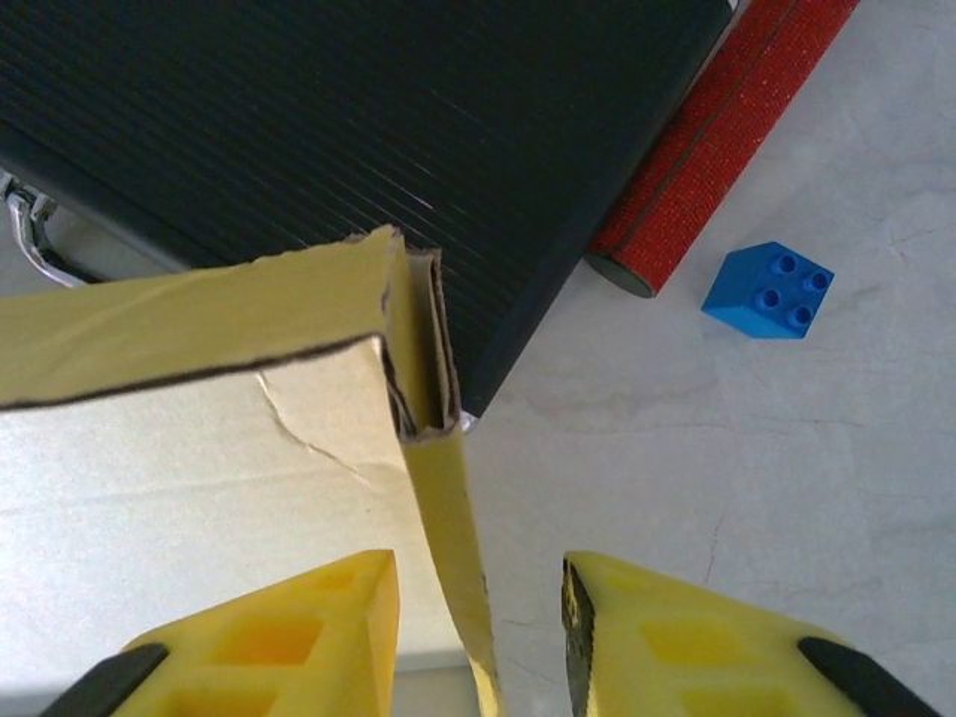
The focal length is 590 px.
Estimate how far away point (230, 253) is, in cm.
20.4
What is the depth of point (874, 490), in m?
0.30
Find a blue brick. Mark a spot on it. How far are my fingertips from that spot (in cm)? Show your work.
Where the fingertips would meet: at (480, 581), depth ≈ 9.3 cm
Blue brick: at (768, 290), depth ≈ 24.5 cm
Ahead = object depth - fingertip depth = 24.5 - 9.3 = 15.2 cm
Right of the fingertips ≈ 12.3 cm
Down from the fingertips ≈ -6.4 cm
Straight-line distance = √(ahead² + right² + down²) = √(15.2² + 12.3² + (-6.4)²) = 20.6 cm
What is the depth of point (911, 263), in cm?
29.3
